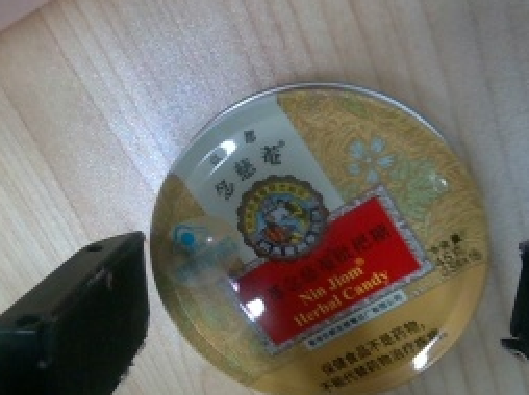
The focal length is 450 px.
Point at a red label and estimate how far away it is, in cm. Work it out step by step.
Location: (292, 294)
Edges: (252, 320), (398, 231)
Span in the image = √((398 − 252)² + (320 − 231)²) = 171 px
Real span ≈ 3.8 cm
Distance from the camera = focal length × real span / span in the image = 450 × 3.8 / 171 = 10.0 cm
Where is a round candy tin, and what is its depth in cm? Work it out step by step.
Location: (319, 229)
Edges: (150, 243), (486, 243)
Span in the image = 486 − 150 = 336 px
Real span ≈ 6.9 cm
Distance from the camera = focal length × real span / span in the image = 450 × 6.9 / 336 = 9.2 cm
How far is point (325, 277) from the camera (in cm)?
9.8
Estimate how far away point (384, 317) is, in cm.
10.0
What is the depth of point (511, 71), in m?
0.10
